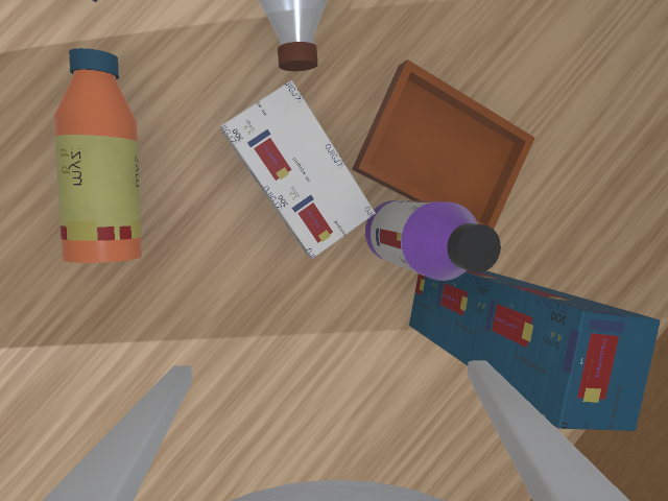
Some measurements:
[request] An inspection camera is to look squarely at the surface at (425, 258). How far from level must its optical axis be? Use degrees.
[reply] 29
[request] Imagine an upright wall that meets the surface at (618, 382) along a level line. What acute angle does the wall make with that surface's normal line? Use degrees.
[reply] 0
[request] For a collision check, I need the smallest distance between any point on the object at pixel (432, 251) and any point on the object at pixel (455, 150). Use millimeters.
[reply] 4
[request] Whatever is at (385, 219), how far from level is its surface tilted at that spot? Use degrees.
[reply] 90
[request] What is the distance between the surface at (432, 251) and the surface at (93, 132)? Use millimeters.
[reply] 237
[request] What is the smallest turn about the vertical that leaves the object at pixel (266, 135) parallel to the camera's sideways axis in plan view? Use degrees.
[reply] 56
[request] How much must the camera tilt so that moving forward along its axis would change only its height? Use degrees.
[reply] 16
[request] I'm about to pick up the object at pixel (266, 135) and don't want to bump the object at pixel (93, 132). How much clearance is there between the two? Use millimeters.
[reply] 59
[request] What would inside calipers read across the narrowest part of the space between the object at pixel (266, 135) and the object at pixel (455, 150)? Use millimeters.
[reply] 10
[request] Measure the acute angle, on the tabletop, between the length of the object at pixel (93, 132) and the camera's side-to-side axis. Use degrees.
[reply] 89
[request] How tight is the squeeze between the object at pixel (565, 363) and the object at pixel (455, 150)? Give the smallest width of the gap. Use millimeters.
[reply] 32
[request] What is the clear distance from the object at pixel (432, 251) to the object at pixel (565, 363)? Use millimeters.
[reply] 10
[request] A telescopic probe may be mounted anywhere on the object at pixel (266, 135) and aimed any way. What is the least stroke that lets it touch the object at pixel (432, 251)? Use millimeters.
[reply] 4
